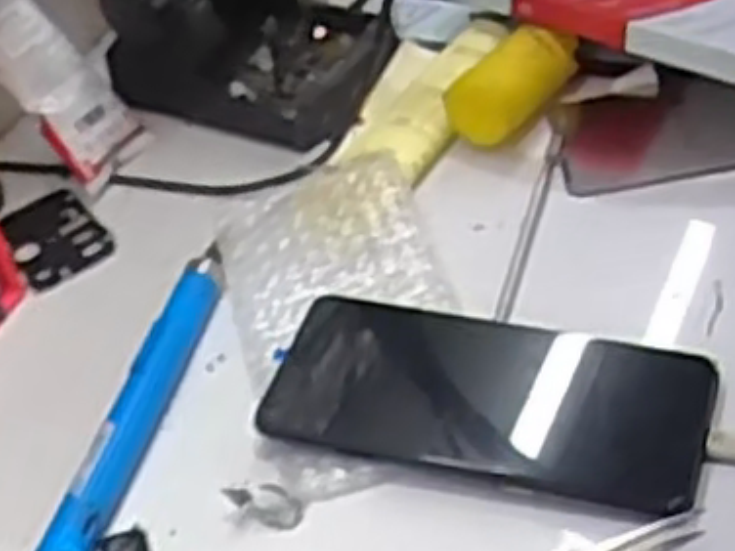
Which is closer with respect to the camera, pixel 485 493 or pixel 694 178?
pixel 485 493

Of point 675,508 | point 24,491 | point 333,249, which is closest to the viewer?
point 675,508

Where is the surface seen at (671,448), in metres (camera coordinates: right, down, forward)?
(0.113, 0.064, 0.478)

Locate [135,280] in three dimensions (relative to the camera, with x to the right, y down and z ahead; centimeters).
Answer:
(-10.7, 0.2, 60.5)

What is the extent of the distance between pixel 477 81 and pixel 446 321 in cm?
14.4

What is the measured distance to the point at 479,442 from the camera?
48.7 cm

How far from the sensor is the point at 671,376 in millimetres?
501

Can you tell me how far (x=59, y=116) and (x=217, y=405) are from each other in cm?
19.2

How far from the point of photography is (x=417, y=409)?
1.634 feet

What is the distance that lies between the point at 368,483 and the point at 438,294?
0.098 meters

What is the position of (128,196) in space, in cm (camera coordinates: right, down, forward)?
(-11.9, -4.0, 65.2)

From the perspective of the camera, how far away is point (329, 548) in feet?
1.556

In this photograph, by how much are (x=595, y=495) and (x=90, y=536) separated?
0.186m

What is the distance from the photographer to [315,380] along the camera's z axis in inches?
20.06

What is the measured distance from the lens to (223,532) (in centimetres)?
48.9

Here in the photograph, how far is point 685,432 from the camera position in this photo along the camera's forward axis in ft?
1.584

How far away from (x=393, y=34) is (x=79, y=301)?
22.3 centimetres

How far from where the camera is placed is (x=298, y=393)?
50.7 centimetres

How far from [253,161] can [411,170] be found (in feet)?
0.307

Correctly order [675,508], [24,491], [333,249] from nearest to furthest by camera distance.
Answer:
[675,508]
[24,491]
[333,249]

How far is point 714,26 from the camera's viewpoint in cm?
61.9

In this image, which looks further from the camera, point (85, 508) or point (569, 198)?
point (569, 198)

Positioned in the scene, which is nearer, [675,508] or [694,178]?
[675,508]
